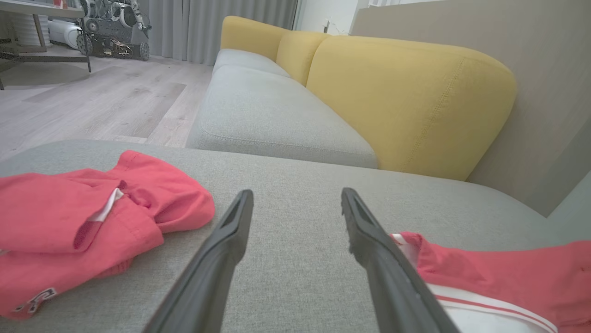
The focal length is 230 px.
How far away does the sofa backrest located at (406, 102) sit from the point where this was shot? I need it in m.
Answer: approx. 0.674 m
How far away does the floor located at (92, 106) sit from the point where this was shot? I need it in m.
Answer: approx. 1.255 m
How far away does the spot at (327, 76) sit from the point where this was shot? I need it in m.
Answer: approx. 1.226 m
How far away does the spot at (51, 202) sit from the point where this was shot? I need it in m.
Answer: approx. 0.165 m
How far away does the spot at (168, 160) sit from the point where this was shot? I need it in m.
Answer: approx. 0.345 m
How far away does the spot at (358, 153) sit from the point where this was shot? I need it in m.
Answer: approx. 0.679 m
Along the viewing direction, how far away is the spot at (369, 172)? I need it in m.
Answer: approx. 0.472 m
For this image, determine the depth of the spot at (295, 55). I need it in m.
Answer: approx. 1.781 m
